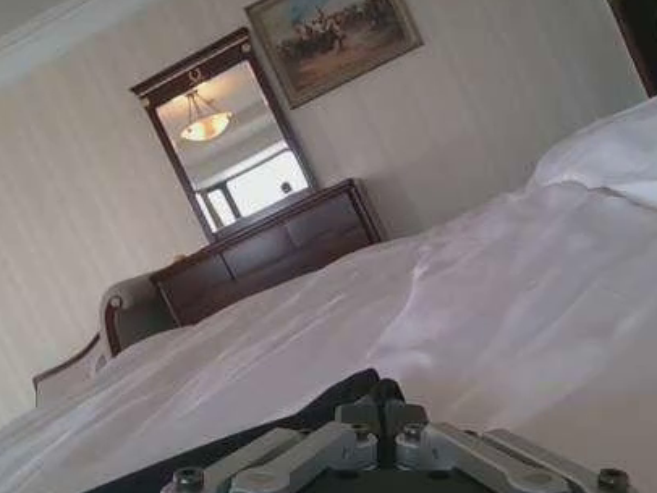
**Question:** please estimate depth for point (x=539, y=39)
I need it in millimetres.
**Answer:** About 3313 millimetres.

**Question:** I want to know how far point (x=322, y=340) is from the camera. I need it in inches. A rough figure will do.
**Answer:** The camera is 24 inches from point (x=322, y=340).

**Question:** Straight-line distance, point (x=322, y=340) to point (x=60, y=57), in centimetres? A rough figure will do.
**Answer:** Around 363 centimetres, point to point.

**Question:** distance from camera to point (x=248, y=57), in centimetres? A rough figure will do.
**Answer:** Depth: 351 centimetres.

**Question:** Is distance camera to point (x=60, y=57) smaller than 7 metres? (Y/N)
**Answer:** Y.

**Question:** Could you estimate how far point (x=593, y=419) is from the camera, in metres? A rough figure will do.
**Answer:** Point (x=593, y=419) sits about 0.23 metres away.

